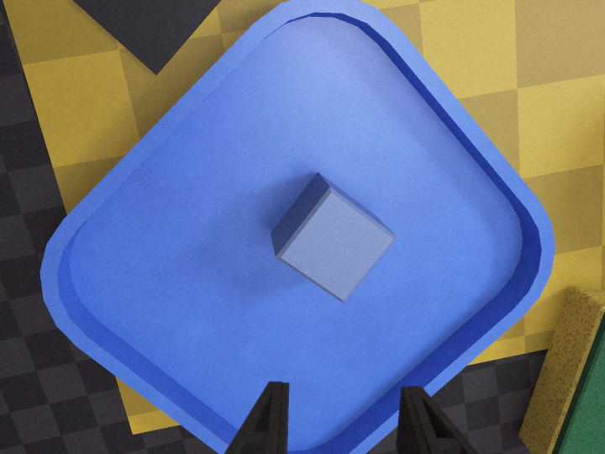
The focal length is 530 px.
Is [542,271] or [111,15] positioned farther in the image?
[542,271]

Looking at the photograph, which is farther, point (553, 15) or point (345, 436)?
point (345, 436)

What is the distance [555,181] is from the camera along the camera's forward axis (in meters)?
0.256

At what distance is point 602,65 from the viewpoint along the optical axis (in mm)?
243

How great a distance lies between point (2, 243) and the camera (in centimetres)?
23.3

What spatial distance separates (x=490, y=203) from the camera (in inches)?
9.93

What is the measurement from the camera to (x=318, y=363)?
0.871ft

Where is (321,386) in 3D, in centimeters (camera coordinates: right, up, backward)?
(1.0, -8.1, -26.9)

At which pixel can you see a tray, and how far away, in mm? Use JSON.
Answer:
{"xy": [218, 200], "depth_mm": 236}

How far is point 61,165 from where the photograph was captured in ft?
0.744

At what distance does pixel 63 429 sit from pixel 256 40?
0.684 feet

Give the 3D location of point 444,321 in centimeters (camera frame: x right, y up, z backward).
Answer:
(7.2, -4.8, -26.7)

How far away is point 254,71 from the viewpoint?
22.2cm

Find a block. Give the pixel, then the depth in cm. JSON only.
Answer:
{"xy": [330, 238], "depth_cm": 21.0}

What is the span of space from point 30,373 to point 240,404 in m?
0.102

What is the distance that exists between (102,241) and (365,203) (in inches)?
4.74

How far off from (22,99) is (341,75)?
134 millimetres

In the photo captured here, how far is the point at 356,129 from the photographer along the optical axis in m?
0.235
